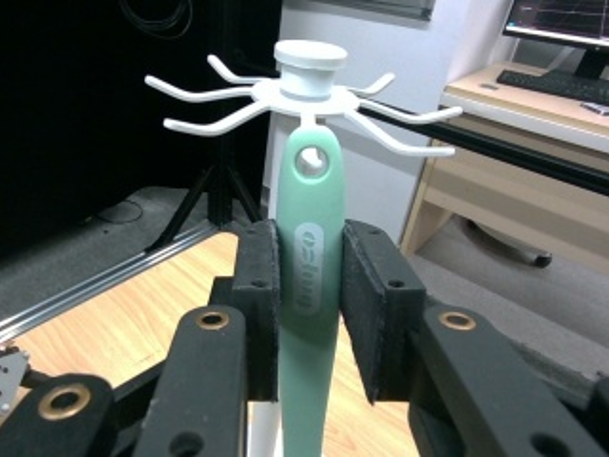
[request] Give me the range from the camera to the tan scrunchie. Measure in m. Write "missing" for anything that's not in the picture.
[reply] missing
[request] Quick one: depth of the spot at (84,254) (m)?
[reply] I'd estimate 1.59 m.
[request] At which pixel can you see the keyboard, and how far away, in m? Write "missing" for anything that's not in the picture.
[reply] (575,92), 1.31 m
